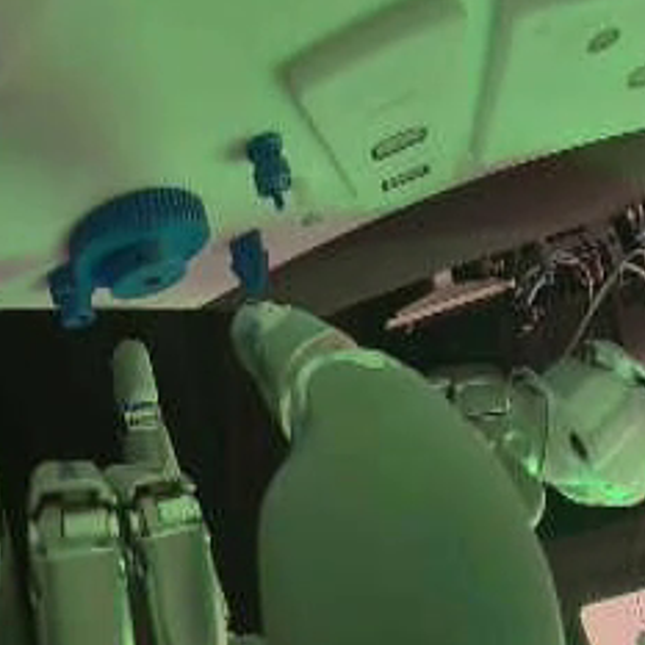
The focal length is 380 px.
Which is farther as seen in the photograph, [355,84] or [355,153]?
[355,153]

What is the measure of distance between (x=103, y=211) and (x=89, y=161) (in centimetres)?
2.6

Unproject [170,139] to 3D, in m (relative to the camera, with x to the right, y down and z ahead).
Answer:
(-0.046, -0.049, 0.110)

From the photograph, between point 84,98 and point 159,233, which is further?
point 159,233

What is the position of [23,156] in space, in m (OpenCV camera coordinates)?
(-0.077, -0.041, 0.077)

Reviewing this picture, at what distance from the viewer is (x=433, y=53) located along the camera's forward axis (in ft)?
0.348

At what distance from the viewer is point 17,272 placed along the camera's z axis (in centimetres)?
12.6

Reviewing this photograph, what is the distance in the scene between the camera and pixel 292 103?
12.1cm

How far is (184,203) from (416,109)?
0.092m

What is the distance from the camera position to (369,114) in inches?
5.01

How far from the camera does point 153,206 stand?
0.128 m

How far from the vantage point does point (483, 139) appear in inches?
6.96

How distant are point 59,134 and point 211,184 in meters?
0.071

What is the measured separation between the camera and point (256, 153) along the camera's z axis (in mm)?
133

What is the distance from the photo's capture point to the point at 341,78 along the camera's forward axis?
0.344ft

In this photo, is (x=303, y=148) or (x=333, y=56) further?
(x=303, y=148)

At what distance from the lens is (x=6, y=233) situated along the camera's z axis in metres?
0.100

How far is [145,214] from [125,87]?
5.0 centimetres

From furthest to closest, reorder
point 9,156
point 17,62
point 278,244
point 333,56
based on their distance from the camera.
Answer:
point 278,244
point 333,56
point 9,156
point 17,62

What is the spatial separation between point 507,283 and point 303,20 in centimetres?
155.3

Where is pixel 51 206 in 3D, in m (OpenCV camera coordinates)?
(-0.089, -0.037, 0.103)

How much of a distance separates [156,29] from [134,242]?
0.080m

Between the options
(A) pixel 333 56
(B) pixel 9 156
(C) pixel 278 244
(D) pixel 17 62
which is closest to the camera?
(D) pixel 17 62
